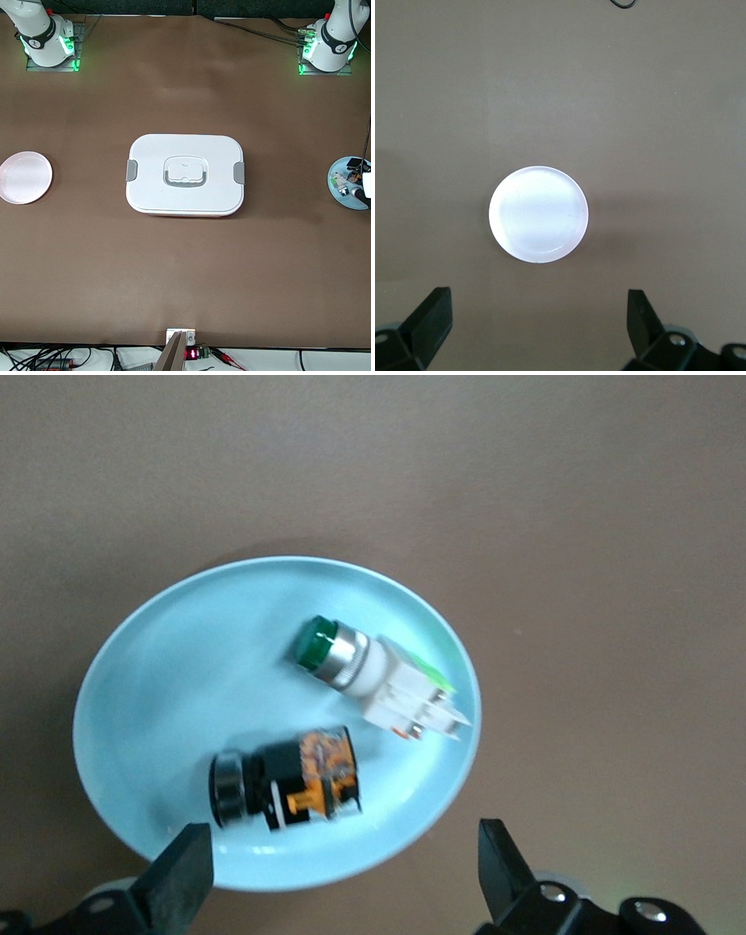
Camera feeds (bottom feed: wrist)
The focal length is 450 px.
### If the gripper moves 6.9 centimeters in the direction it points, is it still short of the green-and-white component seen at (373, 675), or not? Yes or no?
no

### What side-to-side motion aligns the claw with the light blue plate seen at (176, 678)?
left: 8 centimeters

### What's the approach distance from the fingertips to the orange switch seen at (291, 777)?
4 centimeters

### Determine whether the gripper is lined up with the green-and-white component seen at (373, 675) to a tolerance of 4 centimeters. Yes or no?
no

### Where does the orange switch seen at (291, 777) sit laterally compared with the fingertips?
left: 3 centimeters

